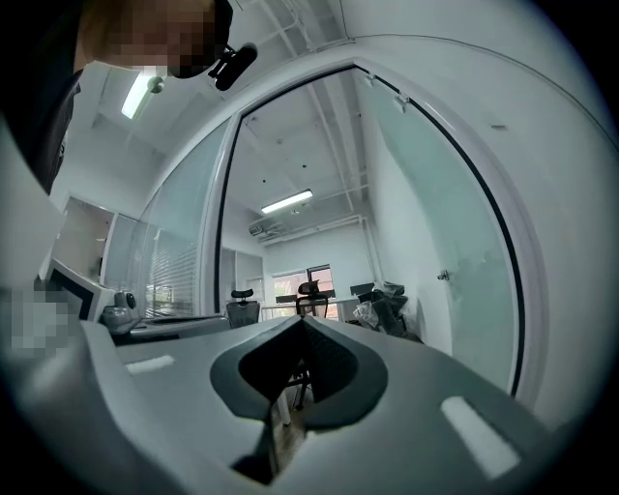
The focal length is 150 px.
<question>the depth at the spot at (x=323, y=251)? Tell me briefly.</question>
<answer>Close to 4.67m.</answer>
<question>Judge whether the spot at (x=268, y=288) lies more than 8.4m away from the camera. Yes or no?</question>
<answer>no</answer>
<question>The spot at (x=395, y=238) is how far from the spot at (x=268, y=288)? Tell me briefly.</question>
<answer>Around 4.26m.</answer>
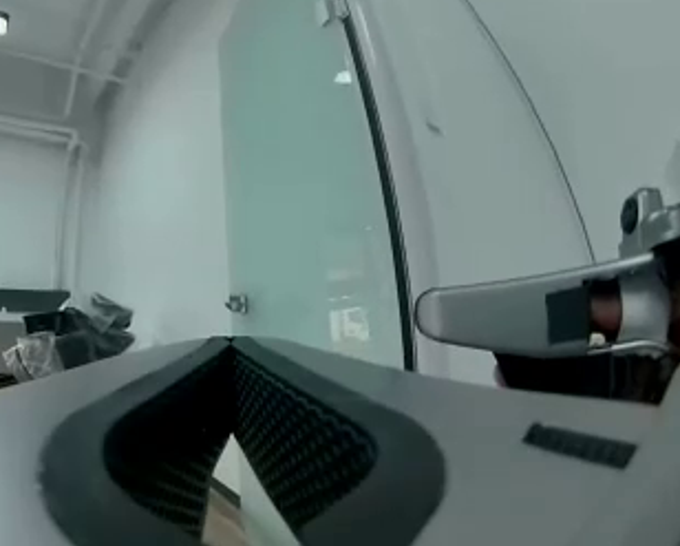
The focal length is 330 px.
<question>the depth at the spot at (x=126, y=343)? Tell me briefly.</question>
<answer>Close to 2.04m.</answer>
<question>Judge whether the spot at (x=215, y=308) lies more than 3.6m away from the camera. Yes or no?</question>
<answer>no</answer>
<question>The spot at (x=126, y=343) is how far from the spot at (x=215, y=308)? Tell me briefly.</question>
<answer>Around 1.01m.</answer>
